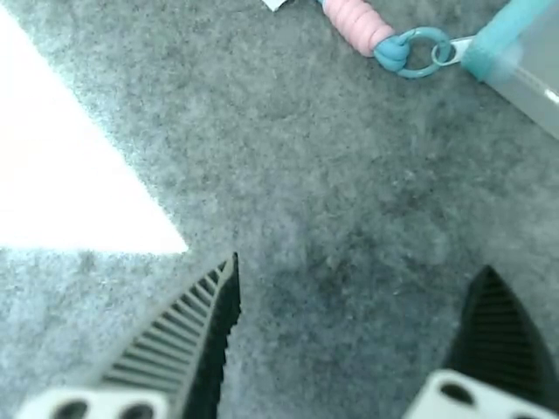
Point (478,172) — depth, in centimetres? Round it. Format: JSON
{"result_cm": 14}

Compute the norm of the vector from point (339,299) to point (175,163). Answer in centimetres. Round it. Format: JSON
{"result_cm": 8}

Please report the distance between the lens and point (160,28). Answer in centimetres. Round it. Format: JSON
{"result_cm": 17}

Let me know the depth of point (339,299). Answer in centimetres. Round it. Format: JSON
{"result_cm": 14}

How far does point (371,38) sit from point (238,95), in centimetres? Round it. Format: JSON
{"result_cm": 6}

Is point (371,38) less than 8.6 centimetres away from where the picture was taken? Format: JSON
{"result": false}

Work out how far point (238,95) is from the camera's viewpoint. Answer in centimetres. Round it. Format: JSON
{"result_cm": 16}

